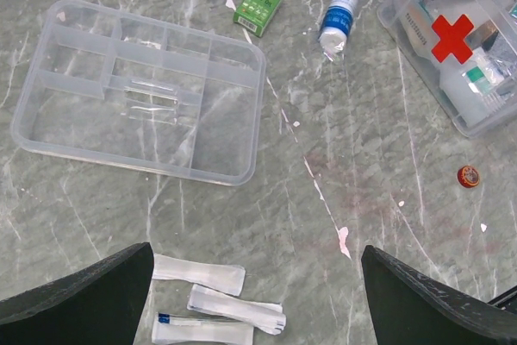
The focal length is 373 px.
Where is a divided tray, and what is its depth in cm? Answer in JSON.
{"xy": [141, 104], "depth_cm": 36.1}
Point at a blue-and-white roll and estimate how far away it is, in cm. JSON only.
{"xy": [336, 26], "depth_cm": 41.0}
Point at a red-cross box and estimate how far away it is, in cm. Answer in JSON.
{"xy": [502, 66], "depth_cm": 37.4}
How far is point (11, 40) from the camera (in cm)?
34.7
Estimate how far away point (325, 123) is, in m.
0.408
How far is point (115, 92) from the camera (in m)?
0.358
